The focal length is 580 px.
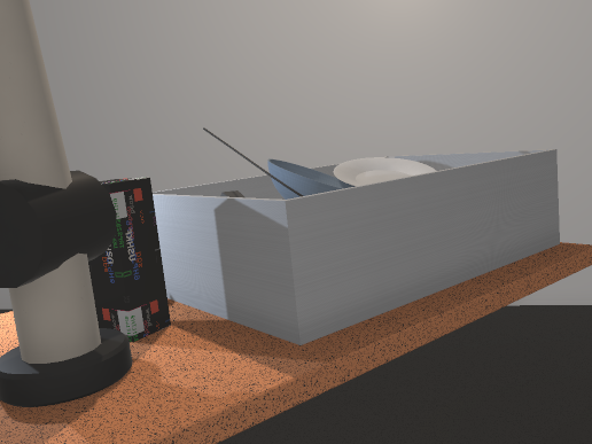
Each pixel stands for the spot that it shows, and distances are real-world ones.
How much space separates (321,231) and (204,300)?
0.250 metres

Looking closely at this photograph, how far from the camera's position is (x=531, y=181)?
965 mm

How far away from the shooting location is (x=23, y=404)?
0.584 meters

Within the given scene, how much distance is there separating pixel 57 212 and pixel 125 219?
161mm

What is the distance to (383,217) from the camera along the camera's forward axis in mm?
749

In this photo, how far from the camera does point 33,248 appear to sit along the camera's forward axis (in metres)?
0.560

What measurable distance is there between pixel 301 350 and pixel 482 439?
1.648m

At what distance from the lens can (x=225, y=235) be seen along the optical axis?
767 millimetres

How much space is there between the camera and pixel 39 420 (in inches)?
21.85

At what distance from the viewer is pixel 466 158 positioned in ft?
3.770

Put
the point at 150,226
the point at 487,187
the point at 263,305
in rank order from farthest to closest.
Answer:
the point at 487,187 → the point at 150,226 → the point at 263,305

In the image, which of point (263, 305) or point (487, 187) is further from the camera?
point (487, 187)

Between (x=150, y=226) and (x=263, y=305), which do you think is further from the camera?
(x=150, y=226)

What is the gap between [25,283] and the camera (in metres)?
0.583

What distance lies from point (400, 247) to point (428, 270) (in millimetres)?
68

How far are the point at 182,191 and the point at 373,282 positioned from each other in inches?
16.24

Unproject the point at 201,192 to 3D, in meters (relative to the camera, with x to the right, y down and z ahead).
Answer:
(-0.166, -0.052, 1.025)

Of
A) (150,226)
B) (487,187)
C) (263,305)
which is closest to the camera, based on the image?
(263,305)

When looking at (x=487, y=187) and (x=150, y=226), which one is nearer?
(x=150, y=226)

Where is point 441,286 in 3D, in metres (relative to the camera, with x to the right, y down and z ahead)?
(0.208, 0.092, 0.831)

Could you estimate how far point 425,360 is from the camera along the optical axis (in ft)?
9.066

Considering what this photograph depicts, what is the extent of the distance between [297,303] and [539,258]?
0.488 metres

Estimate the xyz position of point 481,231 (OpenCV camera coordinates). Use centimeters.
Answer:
(28.4, 1.4, 88.4)
